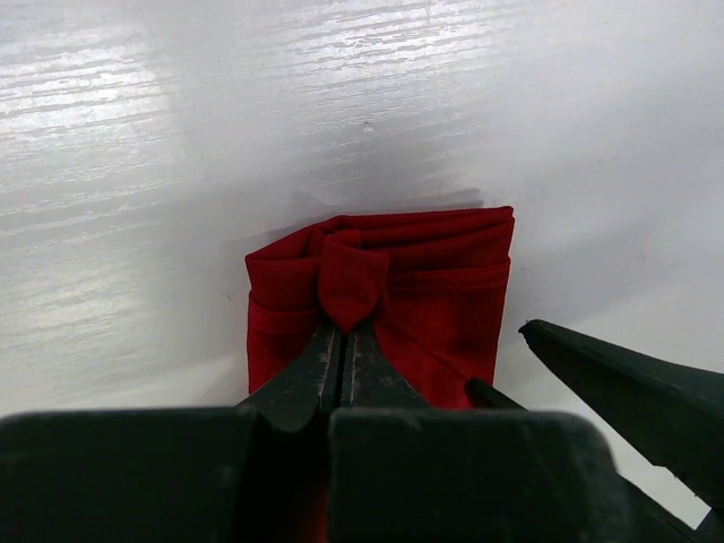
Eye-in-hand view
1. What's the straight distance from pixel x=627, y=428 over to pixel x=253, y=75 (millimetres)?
~146mm
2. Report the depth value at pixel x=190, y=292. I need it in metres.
Around 0.137m.
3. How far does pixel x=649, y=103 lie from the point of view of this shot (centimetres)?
That's 15.8cm.
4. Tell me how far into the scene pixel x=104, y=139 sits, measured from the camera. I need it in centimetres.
Somewhere near 11.3cm.
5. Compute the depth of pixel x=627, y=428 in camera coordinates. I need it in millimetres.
Approximately 129mm.
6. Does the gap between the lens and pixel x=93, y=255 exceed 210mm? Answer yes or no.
no
